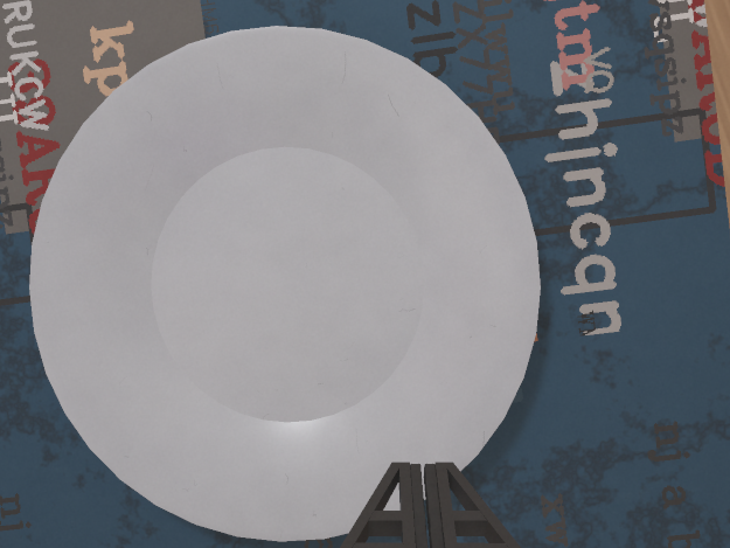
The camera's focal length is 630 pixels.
- What's the camera's distance to the plate near (283, 279)?
- 23.9 cm
- How far away does the point at (1, 326) sit from the point where this was shot?
- 25.1 cm
- depth from camera for the point at (314, 480)
- 23.3 cm
- Length of the straight line joining the point at (484, 234) and the plate near (283, 279)?
- 7.6 cm
